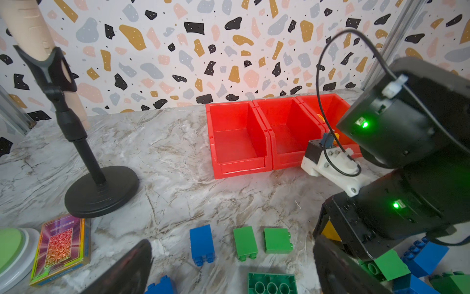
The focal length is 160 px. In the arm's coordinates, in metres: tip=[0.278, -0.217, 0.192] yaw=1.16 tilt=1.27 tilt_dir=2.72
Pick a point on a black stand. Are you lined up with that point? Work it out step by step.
Black stand: pixel (101, 191)
Where the gripper would land if it went straight down: below the picture
Offset right in the picture ≈ -0.223 m
Offset up in the picture ≈ 0.139 m
Picture right, in the arm's axes = (cos(yaw), sin(yaw)) = (cos(1.16), sin(1.16)) = (0.399, 0.917)
Picture up, in the arm's axes = (-sin(yaw), cos(yaw)) = (-0.917, 0.399)
Move = offset right × picture right + offset up × picture up = -0.223 × (0.399, 0.917) + 0.139 × (-0.917, 0.399) = (-0.216, -0.149) m
Goal = tip + move = (0.278, -0.217) + (-0.216, -0.149) = (0.062, -0.366) m
Length of the move = √((-0.216)² + (-0.149)²) = 0.262 m
Lined up (within 0.02 m)? 0.262 ≥ 0.02, so no
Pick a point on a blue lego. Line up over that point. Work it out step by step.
Blue lego: pixel (203, 253)
Where the gripper would land if it went straight down: below the picture
Offset right in the picture ≈ -0.034 m
Offset up in the picture ≈ 0.046 m
Picture right, in the arm's axes = (cos(yaw), sin(yaw)) = (cos(1.16), sin(1.16)) = (0.399, 0.917)
Picture up, in the arm's axes = (-sin(yaw), cos(yaw)) = (-0.917, 0.399)
Move = offset right × picture right + offset up × picture up = -0.034 × (0.399, 0.917) + 0.046 × (-0.917, 0.399) = (-0.056, -0.013) m
Goal = tip + move = (0.278, -0.217) + (-0.056, -0.013) = (0.222, -0.230) m
Length of the move = √((-0.056)² + (-0.013)²) = 0.057 m
Already lined up (within 0.02 m)? 0.057 ≥ 0.02, so no
